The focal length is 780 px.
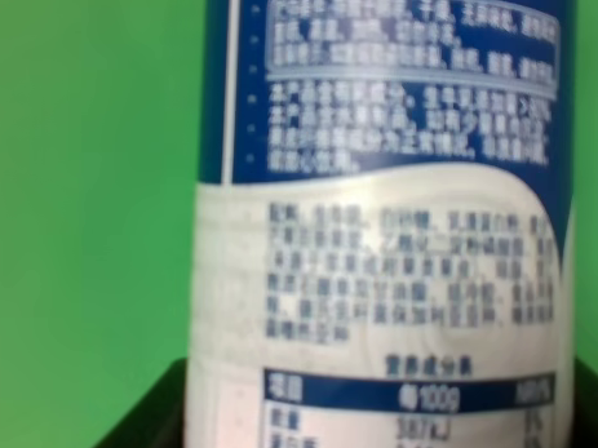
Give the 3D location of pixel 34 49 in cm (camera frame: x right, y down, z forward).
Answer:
(-6.7, -4.4, 20.2)

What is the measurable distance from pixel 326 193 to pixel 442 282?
0.014m

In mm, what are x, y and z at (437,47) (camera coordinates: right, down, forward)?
(14, -18, 77)

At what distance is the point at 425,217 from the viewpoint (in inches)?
3.01

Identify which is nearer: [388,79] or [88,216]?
[388,79]

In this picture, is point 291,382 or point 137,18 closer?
point 291,382

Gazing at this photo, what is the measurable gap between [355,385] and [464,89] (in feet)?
0.102

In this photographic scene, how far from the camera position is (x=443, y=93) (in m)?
0.077

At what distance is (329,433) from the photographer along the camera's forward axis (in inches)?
3.03

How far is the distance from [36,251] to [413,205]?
0.142 metres

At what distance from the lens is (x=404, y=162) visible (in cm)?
7.7

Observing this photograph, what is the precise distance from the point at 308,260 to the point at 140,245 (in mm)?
129

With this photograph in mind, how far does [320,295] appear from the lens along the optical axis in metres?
0.077

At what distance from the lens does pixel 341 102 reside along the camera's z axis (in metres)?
0.077

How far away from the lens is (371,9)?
78 millimetres

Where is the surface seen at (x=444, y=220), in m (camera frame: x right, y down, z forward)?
(0.014, 0.000, 0.077)

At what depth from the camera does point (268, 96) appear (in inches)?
3.18

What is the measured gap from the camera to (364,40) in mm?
77

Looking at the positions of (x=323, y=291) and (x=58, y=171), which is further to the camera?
(x=58, y=171)

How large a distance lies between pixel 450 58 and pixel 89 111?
14.3cm
